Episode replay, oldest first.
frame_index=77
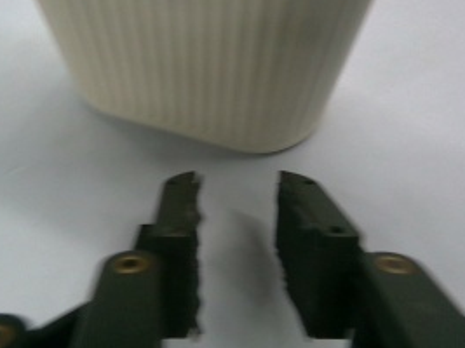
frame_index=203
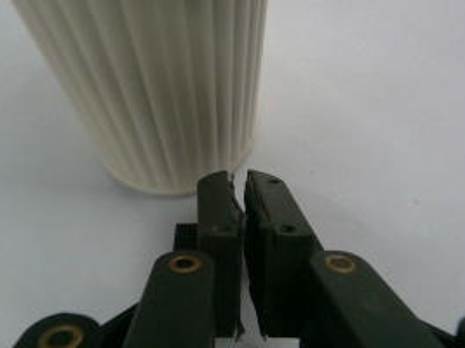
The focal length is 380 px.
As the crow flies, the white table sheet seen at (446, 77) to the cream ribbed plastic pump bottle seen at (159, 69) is five inches.
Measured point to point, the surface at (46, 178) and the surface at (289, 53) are four inches apart.
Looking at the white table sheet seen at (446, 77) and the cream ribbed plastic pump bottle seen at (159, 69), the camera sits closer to the cream ribbed plastic pump bottle.
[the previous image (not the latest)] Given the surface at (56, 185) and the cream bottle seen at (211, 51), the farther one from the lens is the surface at (56, 185).
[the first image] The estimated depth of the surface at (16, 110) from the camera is six inches.
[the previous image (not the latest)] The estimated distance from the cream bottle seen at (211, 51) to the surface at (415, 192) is three inches.
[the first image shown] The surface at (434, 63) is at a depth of six inches.
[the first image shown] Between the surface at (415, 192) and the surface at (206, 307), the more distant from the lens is the surface at (415, 192).
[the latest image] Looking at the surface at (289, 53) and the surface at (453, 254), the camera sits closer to the surface at (453, 254).
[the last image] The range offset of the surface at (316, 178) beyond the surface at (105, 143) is one inch.
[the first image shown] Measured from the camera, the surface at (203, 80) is four inches away.
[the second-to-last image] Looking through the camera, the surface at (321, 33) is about four inches away.
